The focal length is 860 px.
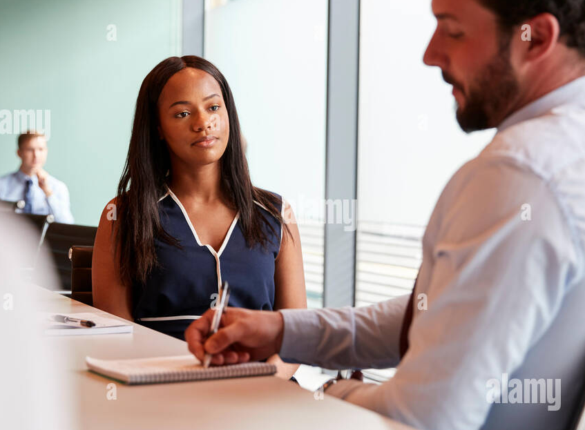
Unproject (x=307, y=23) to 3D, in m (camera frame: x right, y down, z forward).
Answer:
(0.10, -1.26, 5.70)

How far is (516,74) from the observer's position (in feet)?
4.09

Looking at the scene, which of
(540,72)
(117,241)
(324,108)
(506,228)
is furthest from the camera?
(324,108)

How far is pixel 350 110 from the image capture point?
5.18 metres

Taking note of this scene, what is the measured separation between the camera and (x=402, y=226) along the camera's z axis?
4.74m

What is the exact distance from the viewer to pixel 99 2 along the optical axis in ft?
24.5

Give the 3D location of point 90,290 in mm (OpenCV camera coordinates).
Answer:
(-615, 229, 2624)

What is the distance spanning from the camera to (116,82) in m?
7.55

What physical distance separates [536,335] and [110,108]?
6.82 m

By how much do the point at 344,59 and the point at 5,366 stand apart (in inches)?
192

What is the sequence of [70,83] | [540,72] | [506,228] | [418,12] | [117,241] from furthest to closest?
[70,83] → [418,12] → [117,241] → [540,72] → [506,228]

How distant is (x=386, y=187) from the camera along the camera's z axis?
4.88 metres

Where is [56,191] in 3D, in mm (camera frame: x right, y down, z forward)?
(-1834, -181, 6760)

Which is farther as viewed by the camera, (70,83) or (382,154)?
(70,83)

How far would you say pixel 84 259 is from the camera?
2.65 meters

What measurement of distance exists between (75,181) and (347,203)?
3.09 meters

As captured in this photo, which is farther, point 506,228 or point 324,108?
point 324,108

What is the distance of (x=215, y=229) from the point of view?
234cm

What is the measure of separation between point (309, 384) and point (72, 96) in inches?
149

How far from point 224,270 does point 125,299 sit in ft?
0.92

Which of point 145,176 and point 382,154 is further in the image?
point 382,154

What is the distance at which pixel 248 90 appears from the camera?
21.6 feet

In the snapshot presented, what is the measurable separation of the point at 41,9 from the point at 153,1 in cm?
95
